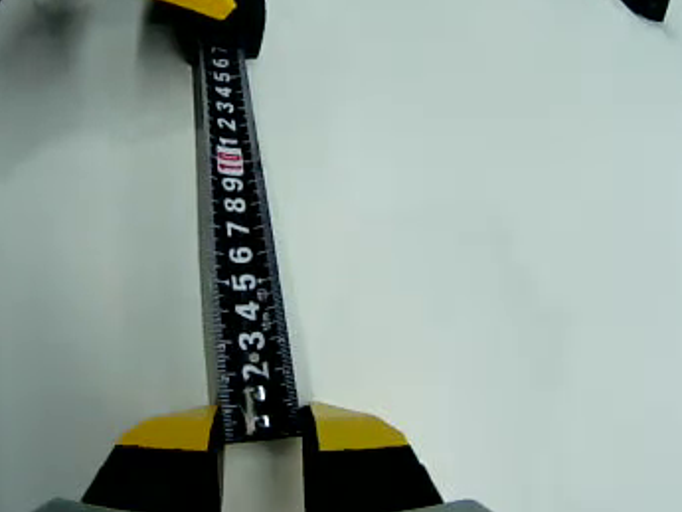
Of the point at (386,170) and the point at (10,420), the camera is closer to the point at (10,420).
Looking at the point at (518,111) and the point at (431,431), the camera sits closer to the point at (431,431).
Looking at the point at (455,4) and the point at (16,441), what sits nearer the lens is the point at (16,441).
